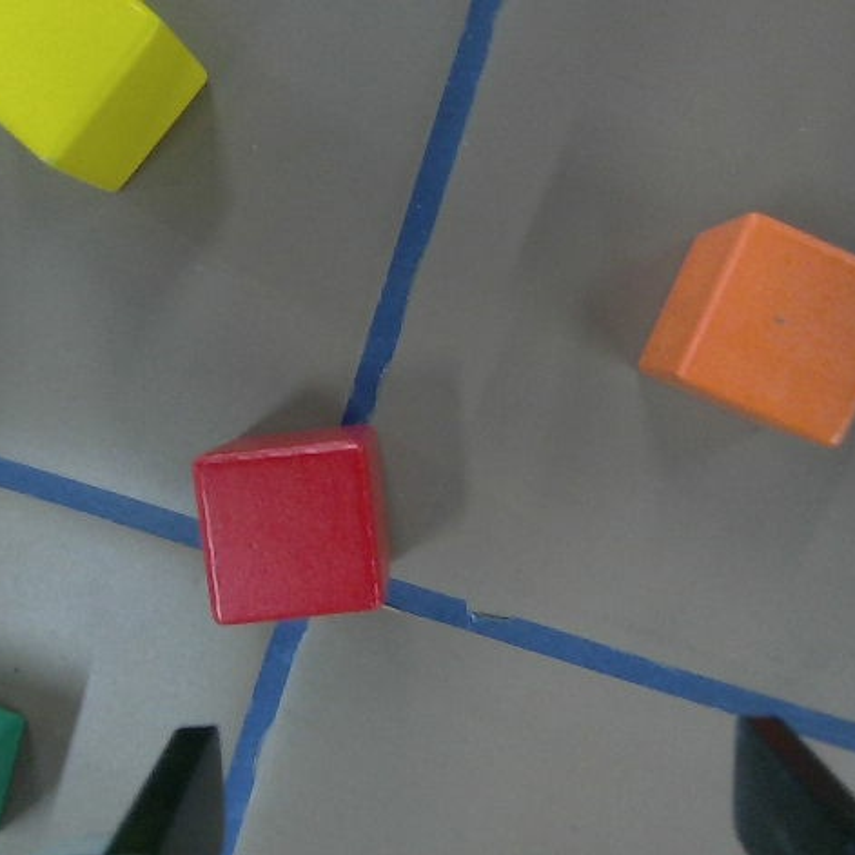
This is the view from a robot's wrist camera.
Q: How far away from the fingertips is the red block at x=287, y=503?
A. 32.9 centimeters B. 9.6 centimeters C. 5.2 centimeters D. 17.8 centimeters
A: B
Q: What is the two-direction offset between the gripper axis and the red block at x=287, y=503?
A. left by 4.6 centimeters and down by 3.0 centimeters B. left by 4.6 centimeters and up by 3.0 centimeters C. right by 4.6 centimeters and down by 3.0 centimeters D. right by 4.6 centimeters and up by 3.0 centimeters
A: B
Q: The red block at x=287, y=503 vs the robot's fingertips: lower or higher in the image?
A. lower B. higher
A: B
